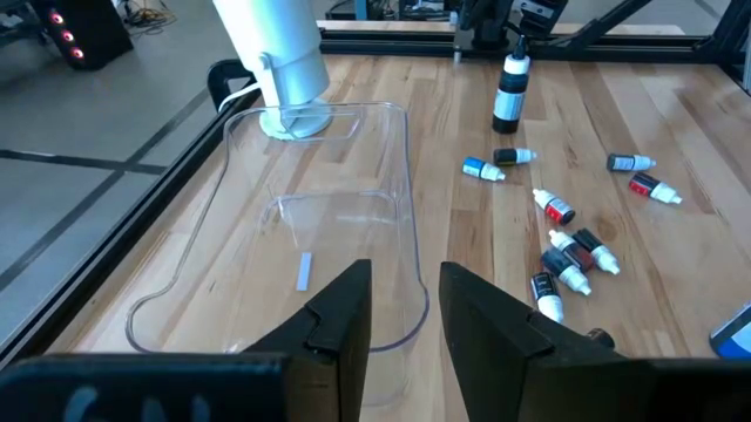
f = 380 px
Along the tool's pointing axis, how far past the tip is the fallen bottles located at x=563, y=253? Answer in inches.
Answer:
8.4 in or so.
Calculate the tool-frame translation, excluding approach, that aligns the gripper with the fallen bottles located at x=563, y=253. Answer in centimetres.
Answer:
Move 15.6 cm right and 9.4 cm down.
